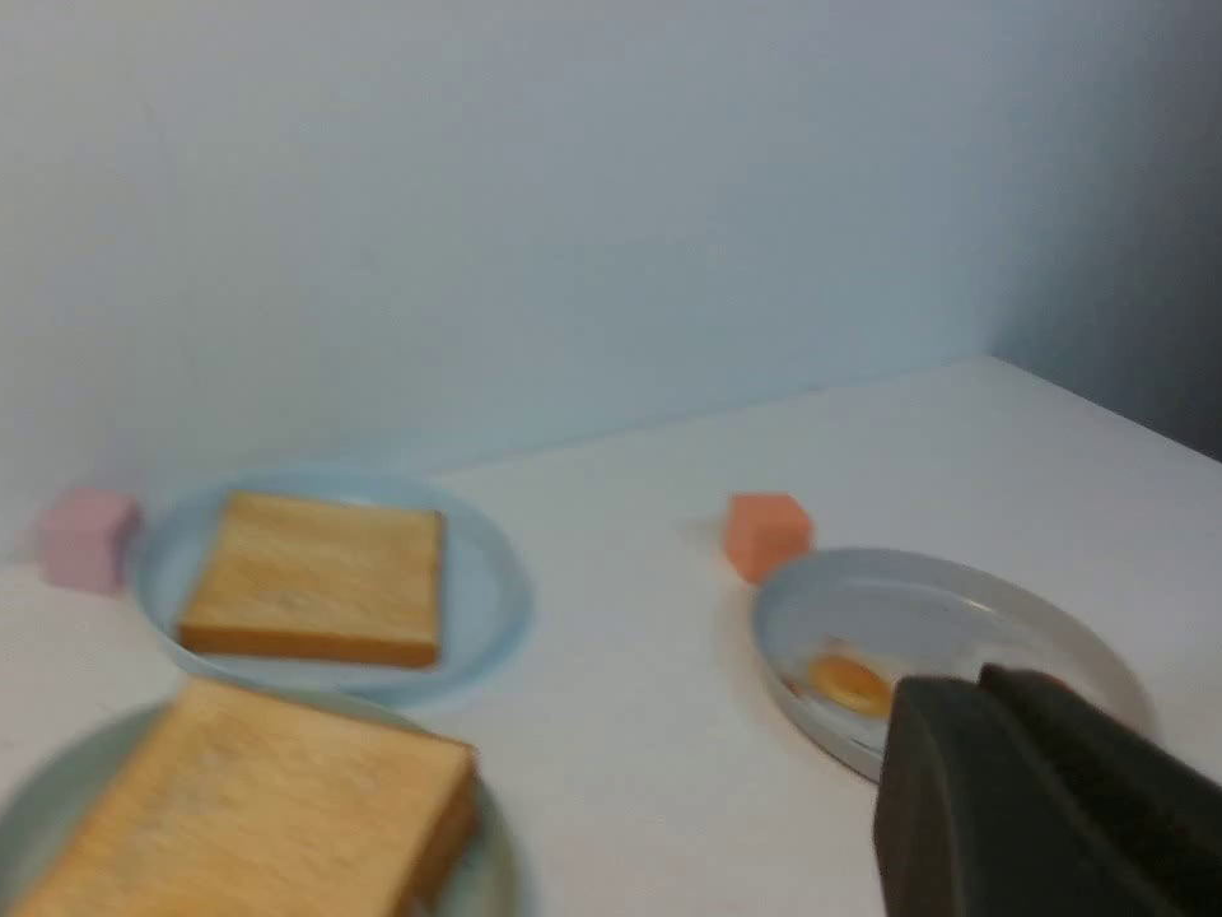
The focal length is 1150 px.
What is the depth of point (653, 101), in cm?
65.9
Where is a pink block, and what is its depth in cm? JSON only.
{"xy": [84, 526], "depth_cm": 54.2}
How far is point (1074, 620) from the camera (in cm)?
60.0
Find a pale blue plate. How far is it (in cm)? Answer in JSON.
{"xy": [486, 600], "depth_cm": 59.0}
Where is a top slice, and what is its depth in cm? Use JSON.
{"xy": [316, 590], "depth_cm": 53.8}
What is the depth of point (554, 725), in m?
0.516
